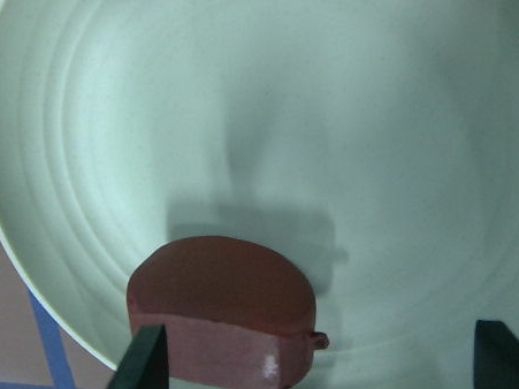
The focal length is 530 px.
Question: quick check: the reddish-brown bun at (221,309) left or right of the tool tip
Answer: left

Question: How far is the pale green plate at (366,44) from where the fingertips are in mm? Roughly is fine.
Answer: approximately 89 millimeters

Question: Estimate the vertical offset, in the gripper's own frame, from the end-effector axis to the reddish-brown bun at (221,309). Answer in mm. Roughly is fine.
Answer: up by 10 millimeters

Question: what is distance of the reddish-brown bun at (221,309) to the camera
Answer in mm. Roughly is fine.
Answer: approximately 158 millimeters

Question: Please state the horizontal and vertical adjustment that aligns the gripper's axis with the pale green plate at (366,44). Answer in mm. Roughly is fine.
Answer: right by 14 millimeters, up by 88 millimeters

